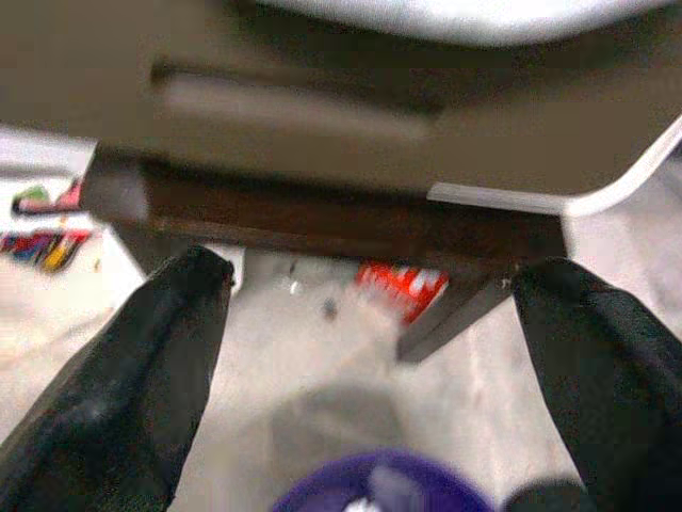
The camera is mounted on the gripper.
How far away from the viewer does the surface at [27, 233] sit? The depth is 70.5 cm.
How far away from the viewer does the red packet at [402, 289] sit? The depth is 67.3 cm.
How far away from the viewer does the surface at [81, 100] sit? The depth is 19.9 cm.
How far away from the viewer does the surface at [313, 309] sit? The depth is 74.2 cm.
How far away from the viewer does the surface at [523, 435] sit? The depth is 69.0 cm.
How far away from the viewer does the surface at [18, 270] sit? The depth is 72.1 cm.
